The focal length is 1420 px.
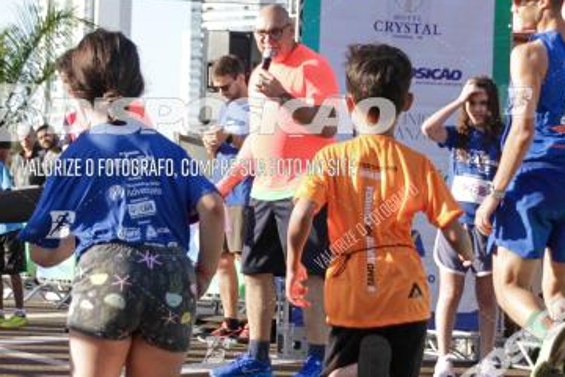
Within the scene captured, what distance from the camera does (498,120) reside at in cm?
990

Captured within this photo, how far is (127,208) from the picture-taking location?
13.9 feet

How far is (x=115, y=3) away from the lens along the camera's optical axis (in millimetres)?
60734

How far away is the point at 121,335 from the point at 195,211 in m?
0.45

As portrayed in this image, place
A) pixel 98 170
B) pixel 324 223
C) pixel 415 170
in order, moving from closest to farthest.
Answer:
pixel 98 170 → pixel 415 170 → pixel 324 223

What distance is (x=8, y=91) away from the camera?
74.2 feet

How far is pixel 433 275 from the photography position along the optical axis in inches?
474

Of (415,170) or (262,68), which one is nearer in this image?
(415,170)

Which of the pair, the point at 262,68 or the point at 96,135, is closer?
the point at 96,135

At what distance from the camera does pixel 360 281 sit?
5.03m

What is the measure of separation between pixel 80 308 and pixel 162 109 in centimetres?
811

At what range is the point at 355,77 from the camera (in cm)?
519

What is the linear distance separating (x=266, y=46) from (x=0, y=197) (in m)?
4.27

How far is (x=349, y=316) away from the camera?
5060 mm

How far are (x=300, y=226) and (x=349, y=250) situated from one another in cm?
19

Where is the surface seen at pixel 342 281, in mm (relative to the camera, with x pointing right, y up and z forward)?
(213, -331, 5078)

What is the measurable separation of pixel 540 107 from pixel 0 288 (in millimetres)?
8396

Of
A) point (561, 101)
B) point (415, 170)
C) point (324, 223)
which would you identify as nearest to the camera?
point (415, 170)

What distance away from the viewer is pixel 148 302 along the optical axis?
4.18 m

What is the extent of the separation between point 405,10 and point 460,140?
2599 millimetres

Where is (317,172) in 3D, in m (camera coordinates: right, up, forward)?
(0.13, 0.06, 5.16)

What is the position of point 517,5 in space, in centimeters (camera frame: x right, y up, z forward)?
(122, 95, 746)

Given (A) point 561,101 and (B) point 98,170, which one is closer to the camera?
(B) point 98,170
